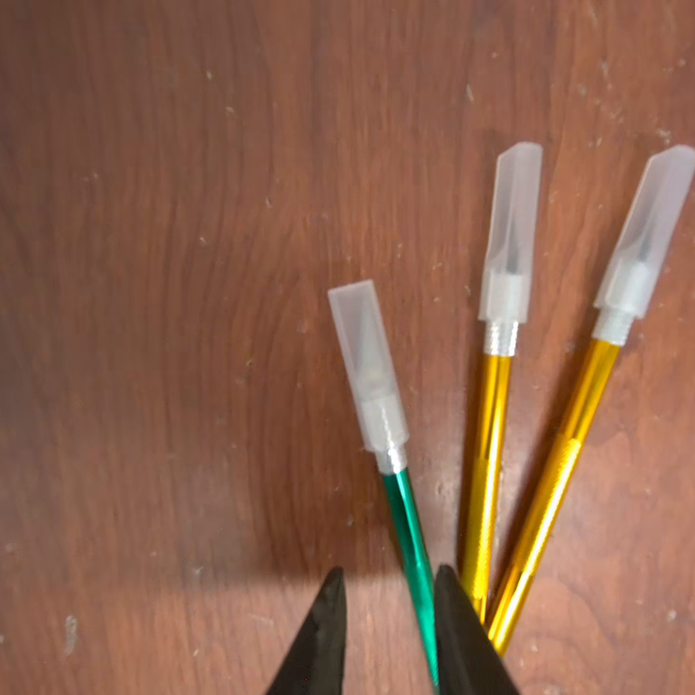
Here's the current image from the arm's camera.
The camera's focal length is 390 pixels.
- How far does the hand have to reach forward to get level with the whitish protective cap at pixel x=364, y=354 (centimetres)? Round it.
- about 3 cm
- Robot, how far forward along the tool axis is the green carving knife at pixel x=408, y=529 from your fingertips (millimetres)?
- about 16 mm
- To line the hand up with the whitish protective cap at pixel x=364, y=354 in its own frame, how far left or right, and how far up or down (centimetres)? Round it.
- left 1 cm, up 4 cm
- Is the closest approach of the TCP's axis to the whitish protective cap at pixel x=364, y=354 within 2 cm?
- no
